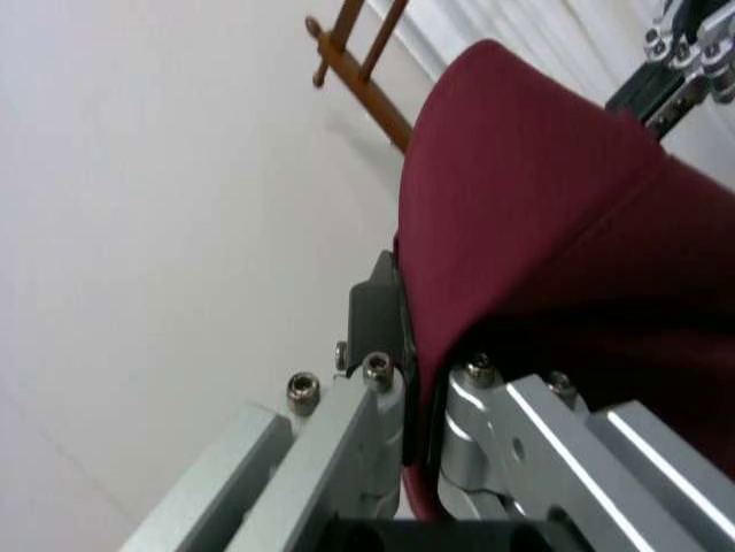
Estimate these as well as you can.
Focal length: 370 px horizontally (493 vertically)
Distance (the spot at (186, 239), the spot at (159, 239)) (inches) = 1.5
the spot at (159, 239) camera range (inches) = 22.1
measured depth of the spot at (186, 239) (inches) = 22.6
